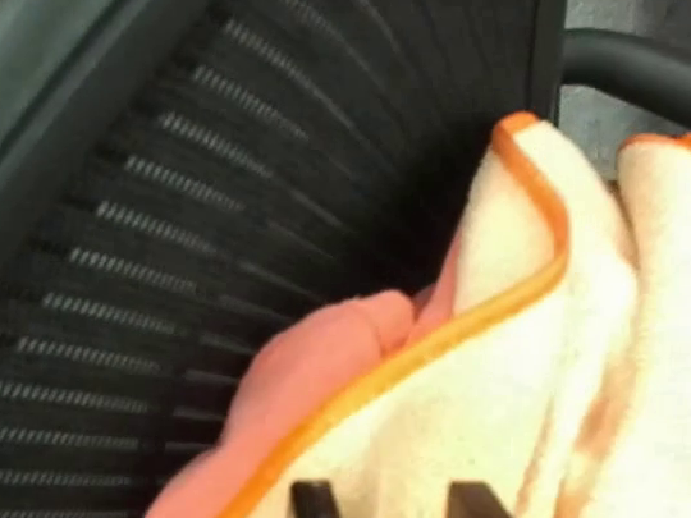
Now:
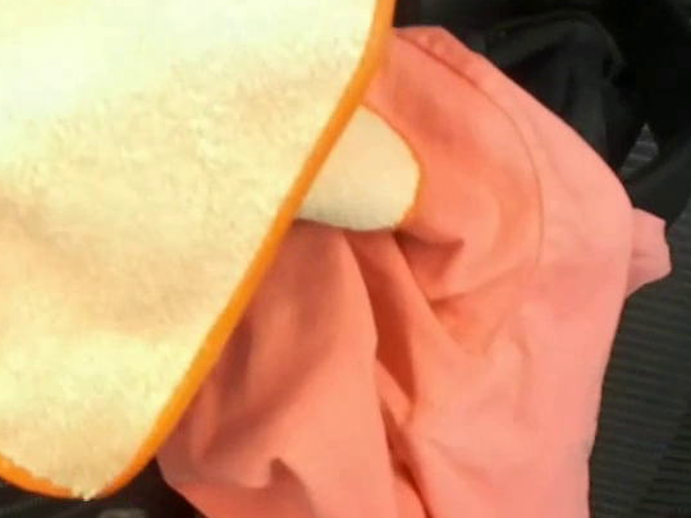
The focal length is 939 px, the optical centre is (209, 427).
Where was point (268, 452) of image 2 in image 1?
out of view
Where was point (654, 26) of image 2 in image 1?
out of view
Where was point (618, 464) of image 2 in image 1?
out of view
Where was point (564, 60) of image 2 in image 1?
out of view
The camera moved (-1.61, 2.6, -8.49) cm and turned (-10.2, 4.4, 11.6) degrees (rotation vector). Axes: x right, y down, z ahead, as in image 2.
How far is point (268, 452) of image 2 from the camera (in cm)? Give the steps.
Match in image 1: out of view, so can't triangulate
Estimated depth: about 29.9 cm
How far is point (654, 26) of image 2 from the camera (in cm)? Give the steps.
Match in image 1: out of view, so can't triangulate
Estimated depth: about 56.1 cm
